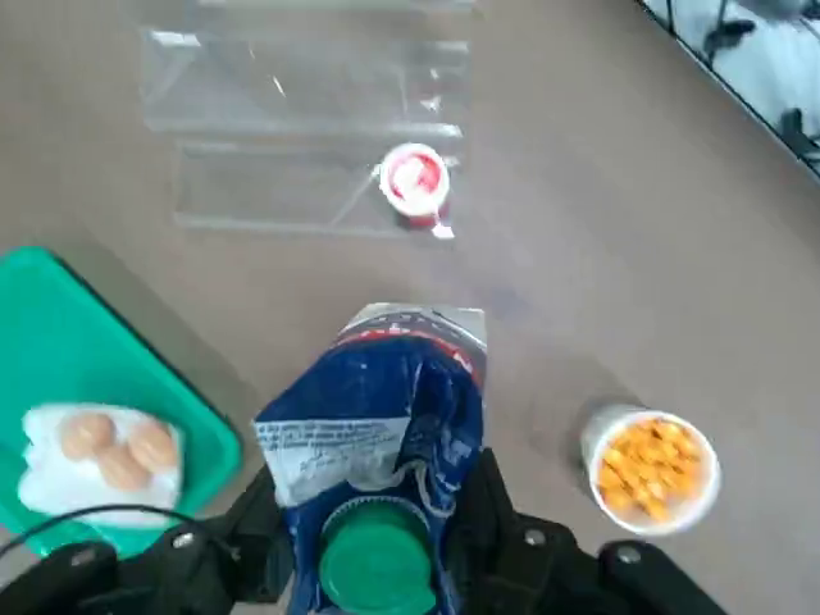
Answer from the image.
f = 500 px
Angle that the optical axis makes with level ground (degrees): 84°
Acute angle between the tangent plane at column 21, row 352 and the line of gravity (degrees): 87°
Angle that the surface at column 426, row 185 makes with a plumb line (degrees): 83°
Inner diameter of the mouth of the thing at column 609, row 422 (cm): 11 centimeters
